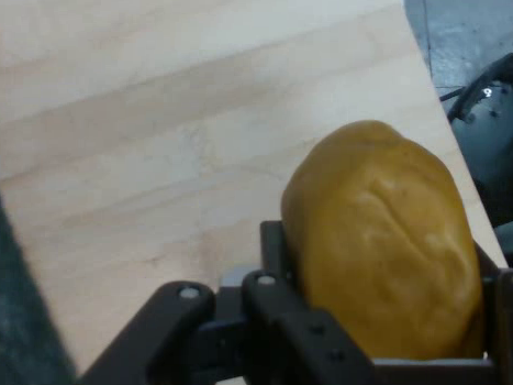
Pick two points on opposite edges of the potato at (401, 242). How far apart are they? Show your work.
Real size ~ 3.9 cm
Endpoints: (297, 269), (468, 226)
Apparent size = sqrt((468 - 297)**2 + (269 - 226)**2) = 176 px
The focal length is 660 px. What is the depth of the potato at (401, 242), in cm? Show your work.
Distance from the camera = focal length * real size / apparent size = 660 * 3.9 / 176 = 14.6 cm
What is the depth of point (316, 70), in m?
0.293
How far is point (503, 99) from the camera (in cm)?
76.2
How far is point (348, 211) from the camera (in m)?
0.143
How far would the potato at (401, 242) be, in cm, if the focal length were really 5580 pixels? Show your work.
Distance from the camera = focal length * real size / apparent size = 5580 * 3.9 / 176 = 123.6 cm
